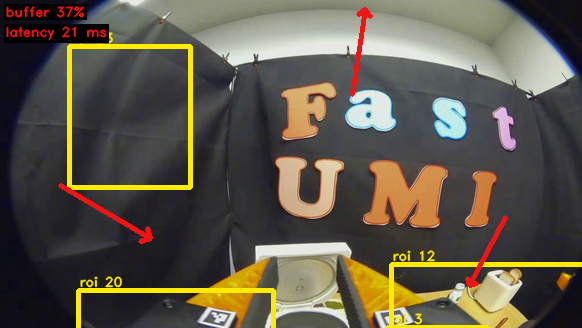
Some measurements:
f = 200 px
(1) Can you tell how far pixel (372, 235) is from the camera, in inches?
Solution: about 29.4 inches
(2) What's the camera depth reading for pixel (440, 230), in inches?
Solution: about 24.6 inches
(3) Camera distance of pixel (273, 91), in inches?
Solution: about 45.5 inches
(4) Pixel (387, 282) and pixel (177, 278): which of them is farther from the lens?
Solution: pixel (177, 278)
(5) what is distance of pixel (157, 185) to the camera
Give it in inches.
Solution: about 26.1 inches
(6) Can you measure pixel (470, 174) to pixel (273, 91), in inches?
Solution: about 46.3 inches
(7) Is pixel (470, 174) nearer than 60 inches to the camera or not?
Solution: yep
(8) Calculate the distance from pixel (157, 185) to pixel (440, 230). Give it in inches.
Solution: about 47.0 inches
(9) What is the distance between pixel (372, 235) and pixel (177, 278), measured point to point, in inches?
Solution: about 36.2 inches
